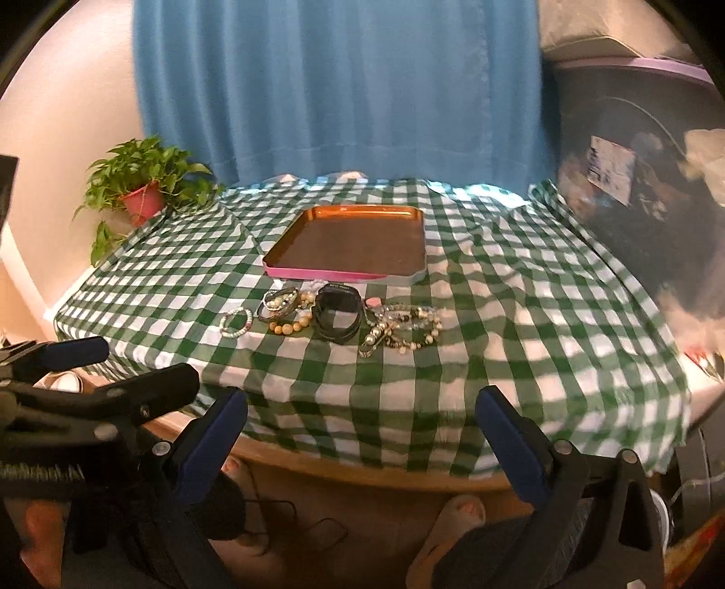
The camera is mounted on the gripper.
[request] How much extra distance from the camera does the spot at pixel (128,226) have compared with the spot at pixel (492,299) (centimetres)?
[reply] 24.4 centimeters
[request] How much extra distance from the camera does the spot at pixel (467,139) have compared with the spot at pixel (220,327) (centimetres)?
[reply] 22.5 centimeters
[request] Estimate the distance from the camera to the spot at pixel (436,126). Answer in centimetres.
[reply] 54.6 centimeters
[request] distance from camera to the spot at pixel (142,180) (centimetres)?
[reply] 55.1 centimeters
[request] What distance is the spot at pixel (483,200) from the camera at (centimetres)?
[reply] 62.9 centimeters
